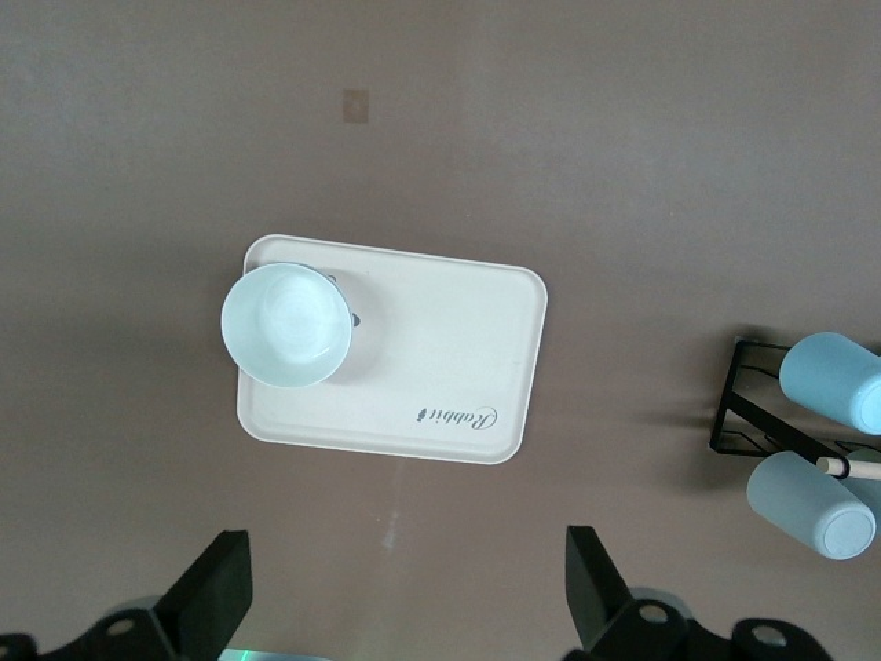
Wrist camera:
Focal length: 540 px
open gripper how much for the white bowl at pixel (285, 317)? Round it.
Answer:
12cm
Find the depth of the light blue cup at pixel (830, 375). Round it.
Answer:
46cm
